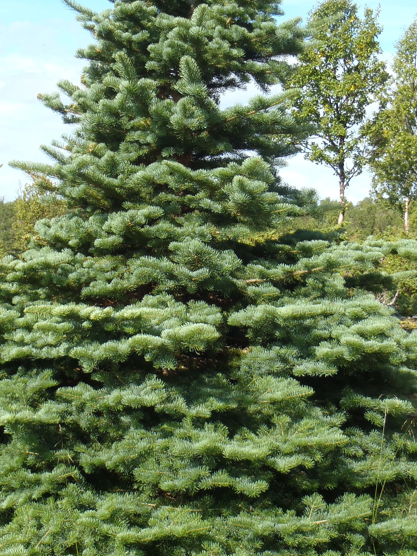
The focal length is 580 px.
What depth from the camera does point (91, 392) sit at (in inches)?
136

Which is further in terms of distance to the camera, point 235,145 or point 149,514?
point 235,145

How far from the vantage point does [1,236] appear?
46.8 meters

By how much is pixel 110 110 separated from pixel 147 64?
44 cm

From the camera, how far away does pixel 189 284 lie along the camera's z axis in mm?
3789

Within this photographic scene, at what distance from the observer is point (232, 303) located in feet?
14.0

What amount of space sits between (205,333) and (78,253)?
1.33 metres

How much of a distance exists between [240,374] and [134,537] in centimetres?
110

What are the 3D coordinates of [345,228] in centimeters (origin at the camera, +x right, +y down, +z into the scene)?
(115, -43, 491)

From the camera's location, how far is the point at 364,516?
362 cm

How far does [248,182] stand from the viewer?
3531 mm

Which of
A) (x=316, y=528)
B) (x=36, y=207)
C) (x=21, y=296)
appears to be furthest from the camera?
(x=36, y=207)

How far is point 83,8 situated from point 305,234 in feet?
8.66

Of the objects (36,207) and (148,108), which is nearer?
(148,108)

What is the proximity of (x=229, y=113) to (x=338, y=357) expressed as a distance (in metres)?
1.85

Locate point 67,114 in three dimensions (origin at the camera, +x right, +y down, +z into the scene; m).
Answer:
(-1.20, -1.39, 4.75)

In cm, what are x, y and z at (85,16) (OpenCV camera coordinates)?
(-103, -219, 460)

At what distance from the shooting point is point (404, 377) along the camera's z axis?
4179 millimetres

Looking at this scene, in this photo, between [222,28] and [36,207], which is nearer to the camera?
[222,28]

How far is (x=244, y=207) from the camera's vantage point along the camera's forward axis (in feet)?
12.6

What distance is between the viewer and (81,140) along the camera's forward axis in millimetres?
4524

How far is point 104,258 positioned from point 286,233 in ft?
4.72

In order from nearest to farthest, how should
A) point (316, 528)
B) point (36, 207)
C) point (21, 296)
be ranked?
1. point (316, 528)
2. point (21, 296)
3. point (36, 207)
